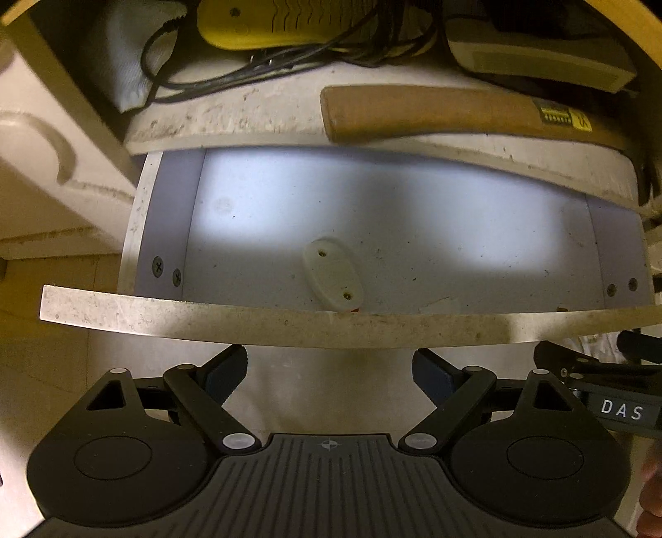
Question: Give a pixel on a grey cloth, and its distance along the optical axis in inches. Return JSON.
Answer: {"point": [123, 54], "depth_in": 4.4}

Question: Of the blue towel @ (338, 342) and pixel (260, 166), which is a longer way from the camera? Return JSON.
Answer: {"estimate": null}

